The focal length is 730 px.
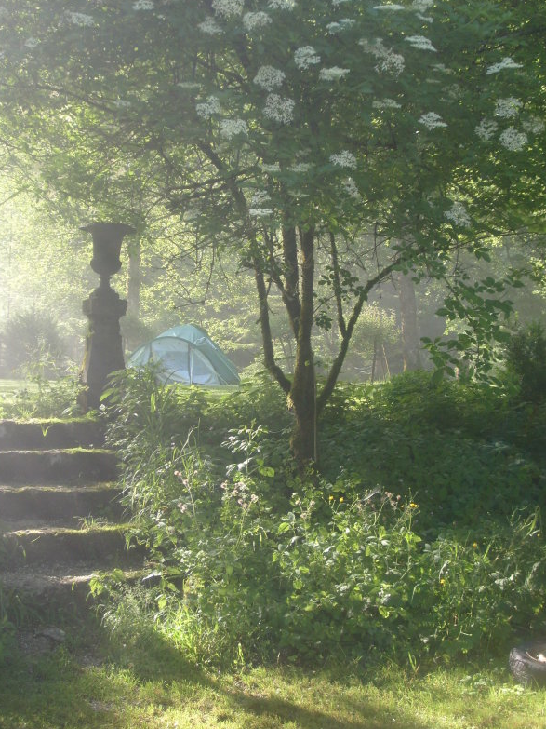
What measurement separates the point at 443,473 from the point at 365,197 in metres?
2.43

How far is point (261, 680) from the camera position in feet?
13.8

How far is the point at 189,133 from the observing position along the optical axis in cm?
545

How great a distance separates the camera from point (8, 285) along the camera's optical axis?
47946 mm

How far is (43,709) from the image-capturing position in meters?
3.72

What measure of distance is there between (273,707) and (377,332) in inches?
665

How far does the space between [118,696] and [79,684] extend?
0.82 feet

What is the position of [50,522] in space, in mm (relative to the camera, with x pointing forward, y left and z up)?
(6488, 1980, -1408)

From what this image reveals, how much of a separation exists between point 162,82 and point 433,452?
3928 mm

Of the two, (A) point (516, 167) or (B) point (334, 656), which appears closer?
(B) point (334, 656)

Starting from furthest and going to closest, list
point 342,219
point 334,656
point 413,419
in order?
point 413,419
point 342,219
point 334,656

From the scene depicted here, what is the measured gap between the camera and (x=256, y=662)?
451 cm

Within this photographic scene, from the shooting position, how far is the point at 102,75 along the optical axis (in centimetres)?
596

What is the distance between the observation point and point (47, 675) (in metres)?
4.17

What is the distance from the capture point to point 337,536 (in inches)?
195

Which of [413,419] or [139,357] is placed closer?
[413,419]

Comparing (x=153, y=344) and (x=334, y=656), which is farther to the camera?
(x=153, y=344)

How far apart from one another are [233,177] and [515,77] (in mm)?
2263

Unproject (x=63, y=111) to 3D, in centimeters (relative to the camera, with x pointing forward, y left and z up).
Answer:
(692, 200, 242)

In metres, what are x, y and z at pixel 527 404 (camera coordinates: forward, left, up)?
(7.39, -2.58, -0.40)

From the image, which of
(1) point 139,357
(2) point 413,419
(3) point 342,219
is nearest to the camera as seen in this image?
(3) point 342,219

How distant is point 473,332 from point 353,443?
5.88 ft

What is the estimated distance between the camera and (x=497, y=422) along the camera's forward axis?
7.26m
